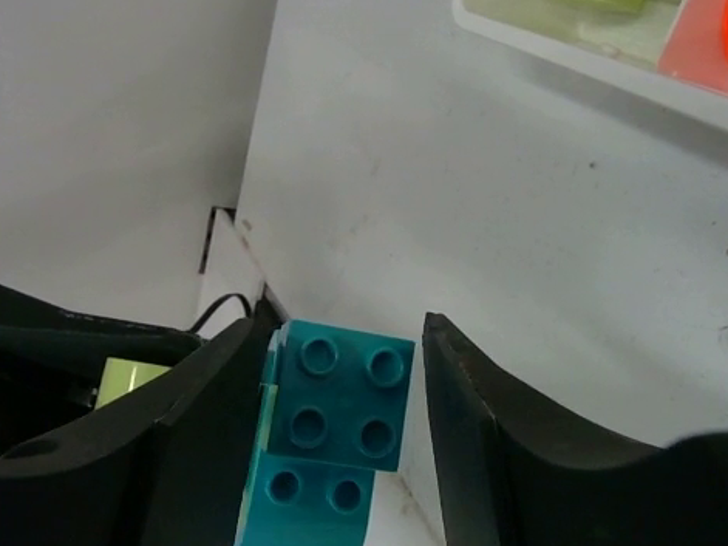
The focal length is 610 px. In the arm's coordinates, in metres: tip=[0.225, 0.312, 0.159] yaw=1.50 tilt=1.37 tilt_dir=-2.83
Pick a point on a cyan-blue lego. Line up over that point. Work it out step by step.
Cyan-blue lego: pixel (331, 426)
Going straight down, the gripper lands at: (692, 349)
Error right in the picture ≈ -0.001 m
Error up in the picture ≈ -0.023 m
Picture right, in the arm's axes = (cos(yaw), sin(yaw)) = (cos(1.50), sin(1.50)) = (0.071, 0.997)
Picture up, in the arm's axes = (-sin(yaw), cos(yaw)) = (-0.997, 0.071)
Move = error right × picture right + error up × picture up = -0.001 × (0.071, 0.997) + (-0.023) × (-0.997, 0.071) = (0.023, -0.003) m
New position = tip + move = (0.225, 0.312) + (0.023, -0.003) = (0.248, 0.309) m
Length of the move = √(0.023² + (-0.003)²) = 0.023 m
Lined up to begin with (within 0.02 m)? 0.023 ≥ 0.02, so no
